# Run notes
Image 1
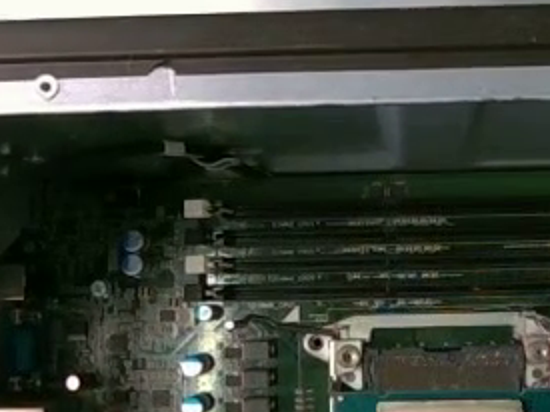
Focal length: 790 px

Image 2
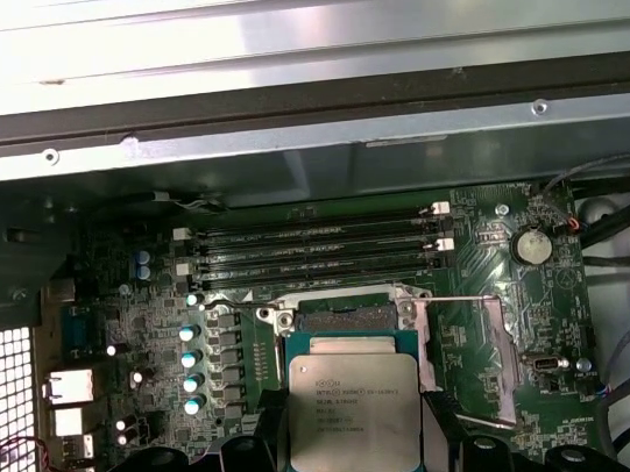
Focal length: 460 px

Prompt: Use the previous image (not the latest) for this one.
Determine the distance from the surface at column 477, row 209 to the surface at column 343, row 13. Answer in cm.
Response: Approx. 15.3 cm.

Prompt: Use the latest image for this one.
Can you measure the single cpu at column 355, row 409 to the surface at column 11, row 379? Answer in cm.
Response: Approx. 17.9 cm.

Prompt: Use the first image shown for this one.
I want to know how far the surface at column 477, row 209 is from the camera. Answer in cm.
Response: Approx. 28.9 cm.

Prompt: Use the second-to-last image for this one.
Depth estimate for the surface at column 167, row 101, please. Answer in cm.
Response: Approx. 15.9 cm.

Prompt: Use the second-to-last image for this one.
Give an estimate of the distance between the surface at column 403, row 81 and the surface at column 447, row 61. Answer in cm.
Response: Approx. 0.9 cm.

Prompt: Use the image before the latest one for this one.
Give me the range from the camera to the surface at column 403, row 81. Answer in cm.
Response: Approx. 15.2 cm.

